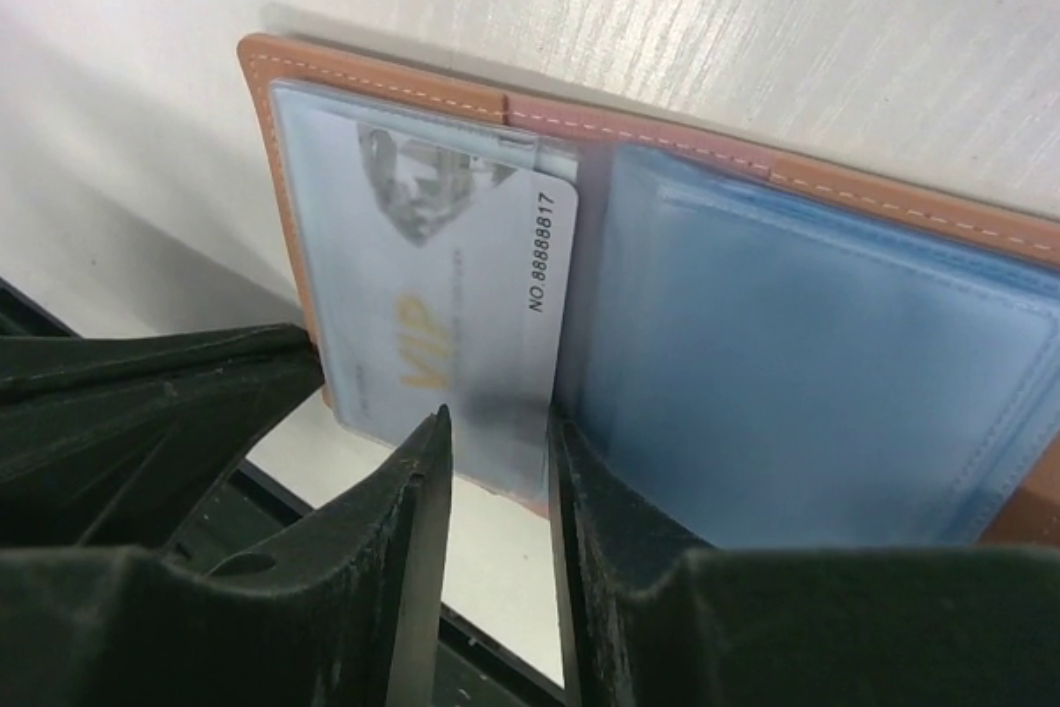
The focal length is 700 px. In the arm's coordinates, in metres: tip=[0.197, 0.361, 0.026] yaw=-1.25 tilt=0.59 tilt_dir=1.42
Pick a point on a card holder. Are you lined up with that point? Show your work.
Card holder: at (813, 372)
Spot straight below the gripper: (506, 419)
Offset right in the image ≈ 0.057 m
Offset up in the image ≈ 0.036 m
Image right, in the arm's axes = (cos(yaw), sin(yaw)) = (cos(-1.25), sin(-1.25)) = (0.315, -0.949)
Image up, in the arm's axes = (-sin(yaw), cos(yaw)) = (0.949, 0.315)
Move = offset right × image right + offset up × image up = 0.057 × (0.315, -0.949) + 0.036 × (0.949, 0.315) = (0.052, -0.043) m
New position = tip + move = (0.197, 0.361) + (0.052, -0.043) = (0.249, 0.318) m
Distance to move = √(0.052² + (-0.043)²) = 0.067 m
Lined up (within 0.02 m)? 0.067 ≥ 0.02, so no
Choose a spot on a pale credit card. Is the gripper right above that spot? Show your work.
Pale credit card: at (438, 245)
Spot straight below the gripper: (506, 419)
Offset right in the image ≈ -0.011 m
Offset up in the image ≈ 0.042 m
Image right, in the arm's axes = (cos(yaw), sin(yaw)) = (cos(-1.25), sin(-1.25)) = (0.315, -0.949)
Image up, in the arm's axes = (-sin(yaw), cos(yaw)) = (0.949, 0.315)
Move = offset right × image right + offset up × image up = -0.011 × (0.315, -0.949) + 0.042 × (0.949, 0.315) = (0.036, 0.024) m
New position = tip + move = (0.197, 0.361) + (0.036, 0.024) = (0.233, 0.385) m
Distance to move = √(0.036² + 0.024²) = 0.043 m
Lined up (within 0.02 m)? 0.043 ≥ 0.02, so no
